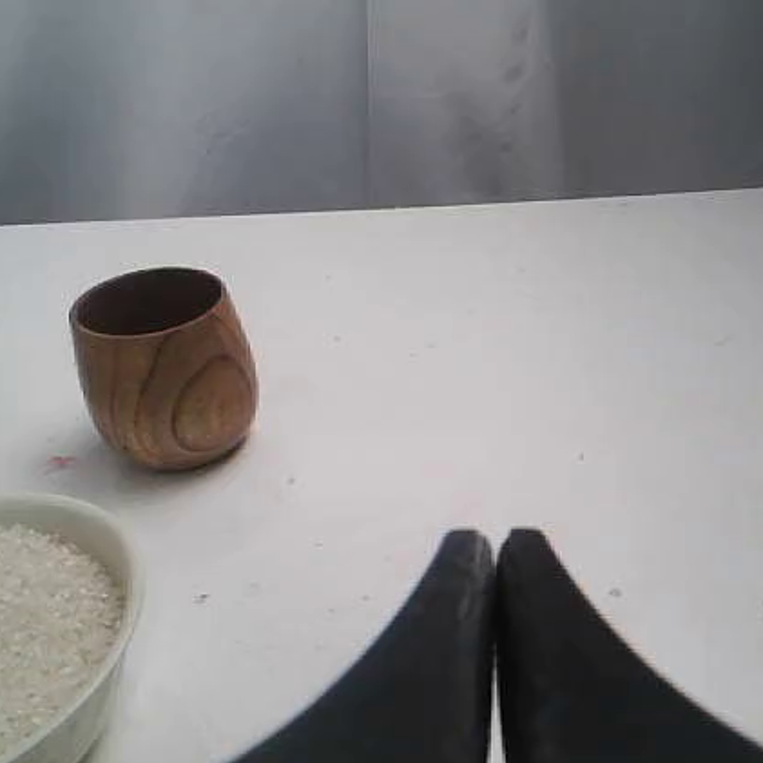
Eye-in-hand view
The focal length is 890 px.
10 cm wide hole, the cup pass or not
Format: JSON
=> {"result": true}
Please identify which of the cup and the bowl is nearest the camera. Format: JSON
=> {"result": "bowl"}
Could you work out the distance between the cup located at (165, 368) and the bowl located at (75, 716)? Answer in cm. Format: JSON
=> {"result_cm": 16.1}
